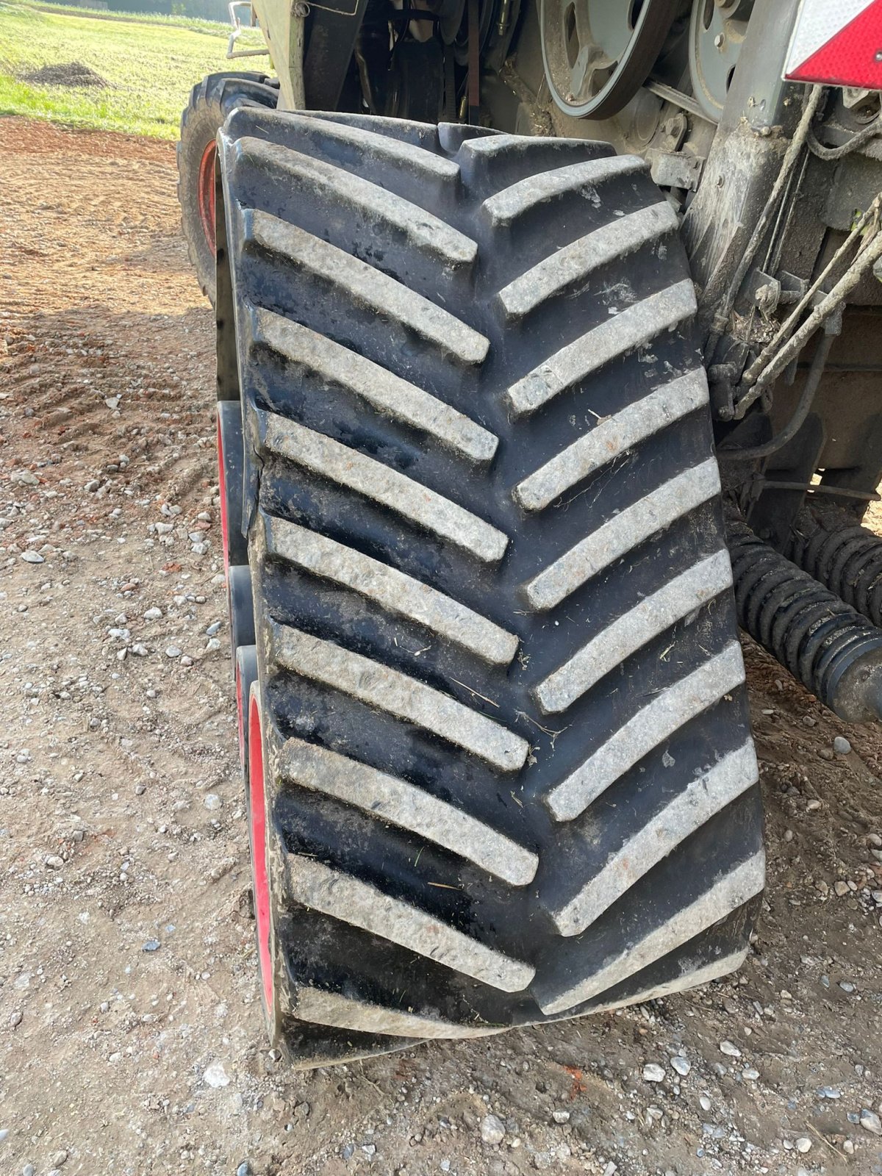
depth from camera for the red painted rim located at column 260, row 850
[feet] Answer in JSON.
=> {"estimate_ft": 6.1}
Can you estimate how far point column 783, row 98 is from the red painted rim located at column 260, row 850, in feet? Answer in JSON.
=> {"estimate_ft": 4.0}
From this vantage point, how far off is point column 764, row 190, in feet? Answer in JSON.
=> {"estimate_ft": 5.7}
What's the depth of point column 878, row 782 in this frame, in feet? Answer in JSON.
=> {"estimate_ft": 8.3}
